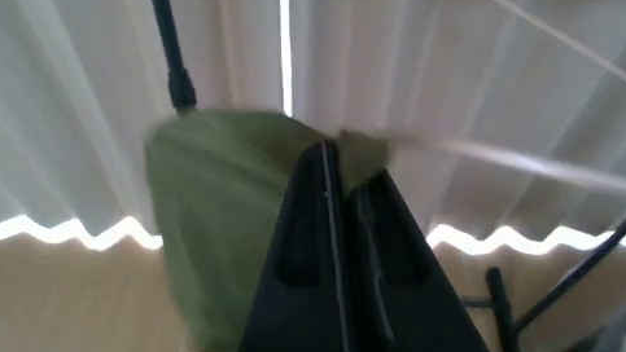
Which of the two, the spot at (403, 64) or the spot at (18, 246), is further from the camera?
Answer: the spot at (18, 246)
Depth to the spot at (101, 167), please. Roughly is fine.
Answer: 111cm
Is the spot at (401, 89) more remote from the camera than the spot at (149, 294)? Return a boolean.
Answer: false
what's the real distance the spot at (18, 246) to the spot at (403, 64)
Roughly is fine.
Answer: 129cm
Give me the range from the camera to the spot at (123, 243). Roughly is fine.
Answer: 133cm
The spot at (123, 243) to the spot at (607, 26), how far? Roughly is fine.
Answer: 135cm
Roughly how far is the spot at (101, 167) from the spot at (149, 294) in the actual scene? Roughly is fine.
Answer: 40cm
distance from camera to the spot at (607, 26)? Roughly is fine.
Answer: 76cm
